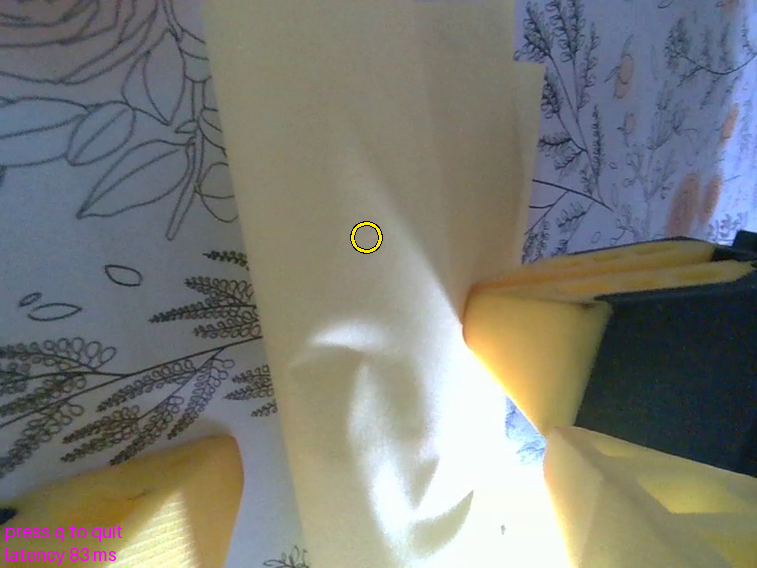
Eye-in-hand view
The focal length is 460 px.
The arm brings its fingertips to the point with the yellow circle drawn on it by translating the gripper 0.5 cm to the left, 3.8 cm up and 2.3 cm forward.
